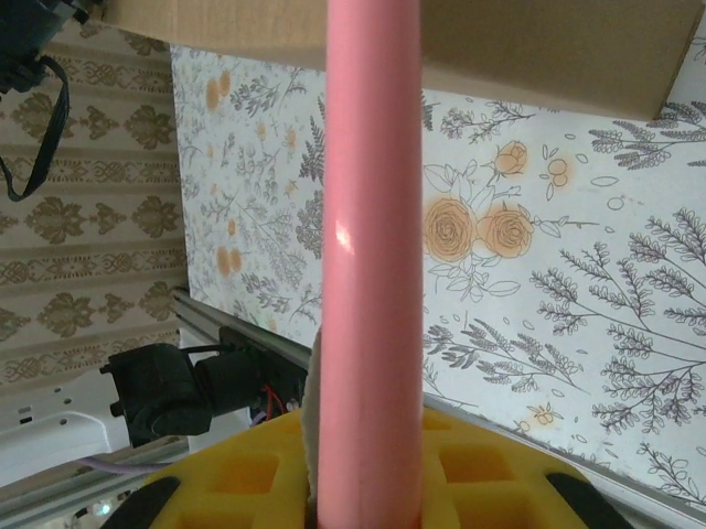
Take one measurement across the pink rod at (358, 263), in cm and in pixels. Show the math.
Actual size ≈ 1.2 cm
Edges: (325, 263), (421, 265)
Size in the image = sqrt((421 - 325)^2 + (265 - 263)^2) = 96 px
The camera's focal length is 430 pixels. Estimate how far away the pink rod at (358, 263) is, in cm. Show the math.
Distance from the camera = focal length * actual size / size in the image = 430 * 1.2 / 96 = 5.4 cm
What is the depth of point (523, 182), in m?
0.223
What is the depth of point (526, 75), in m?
0.125
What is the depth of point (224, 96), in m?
0.492
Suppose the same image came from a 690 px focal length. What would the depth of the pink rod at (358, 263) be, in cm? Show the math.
Distance from the camera = focal length * actual size / size in the image = 690 * 1.2 / 96 = 8.6 cm
